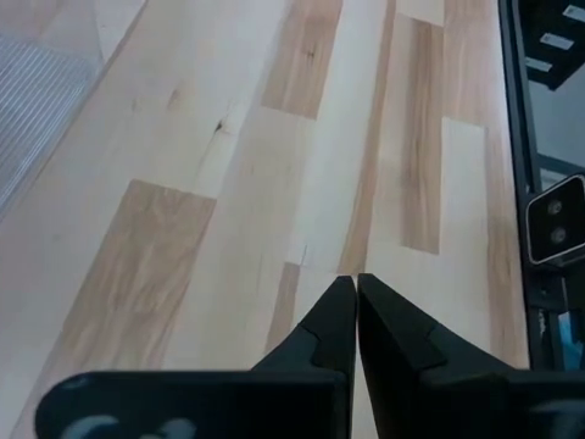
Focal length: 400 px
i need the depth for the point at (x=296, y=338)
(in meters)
0.069 m.
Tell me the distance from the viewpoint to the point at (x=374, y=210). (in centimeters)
About 23.4 cm from the camera.
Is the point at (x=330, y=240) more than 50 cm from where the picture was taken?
No
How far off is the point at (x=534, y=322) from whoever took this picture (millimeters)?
Estimated at 216 mm.
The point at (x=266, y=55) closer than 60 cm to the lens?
Yes
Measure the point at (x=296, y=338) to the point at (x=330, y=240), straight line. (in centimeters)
About 15.3 cm apart.
